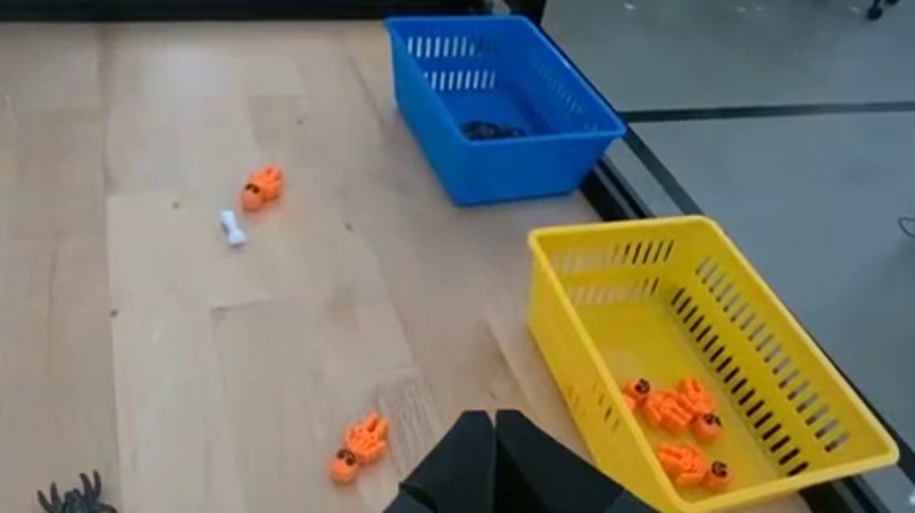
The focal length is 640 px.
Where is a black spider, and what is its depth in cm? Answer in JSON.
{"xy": [80, 512], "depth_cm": 25.4}
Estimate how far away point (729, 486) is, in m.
0.301
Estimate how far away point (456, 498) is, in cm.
7.2
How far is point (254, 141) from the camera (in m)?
0.426
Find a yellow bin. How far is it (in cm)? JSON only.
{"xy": [656, 309], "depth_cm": 37.3}
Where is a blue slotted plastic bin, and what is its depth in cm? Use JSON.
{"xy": [482, 72], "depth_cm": 49.3}
